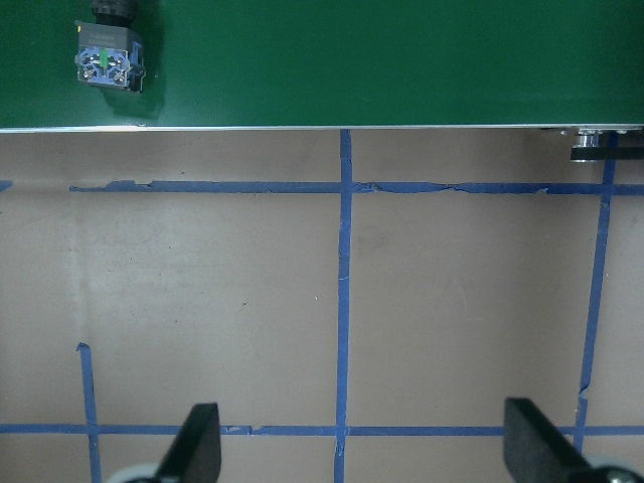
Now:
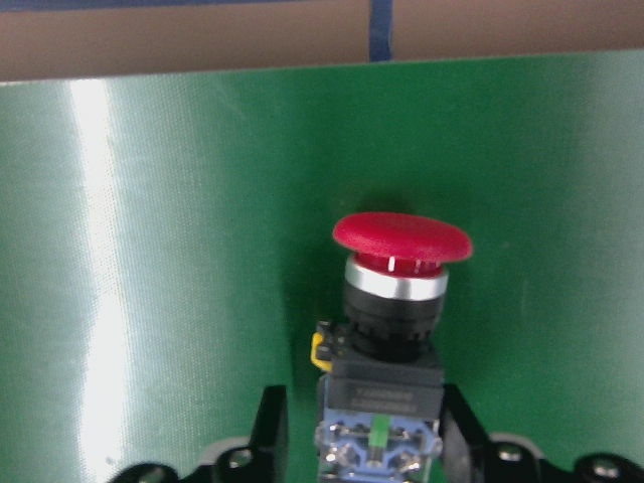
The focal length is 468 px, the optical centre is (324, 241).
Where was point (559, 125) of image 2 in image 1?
out of view
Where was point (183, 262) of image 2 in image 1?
out of view
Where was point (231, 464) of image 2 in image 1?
on the gripper
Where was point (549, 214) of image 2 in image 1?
out of view
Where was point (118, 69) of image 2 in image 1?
out of view
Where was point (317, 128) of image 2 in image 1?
out of view
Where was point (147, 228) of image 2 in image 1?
out of view
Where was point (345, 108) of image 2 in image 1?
out of view
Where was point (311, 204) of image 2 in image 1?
out of view
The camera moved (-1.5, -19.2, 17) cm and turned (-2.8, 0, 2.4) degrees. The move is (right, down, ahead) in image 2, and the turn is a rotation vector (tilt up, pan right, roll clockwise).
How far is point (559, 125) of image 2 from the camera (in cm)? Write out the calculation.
Same point in image 1: out of view, so can't triangulate
Depth by eye ≈ 14.5 cm
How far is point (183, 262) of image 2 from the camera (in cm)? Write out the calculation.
Same point in image 1: out of view, so can't triangulate
Depth by eye ≈ 15.3 cm
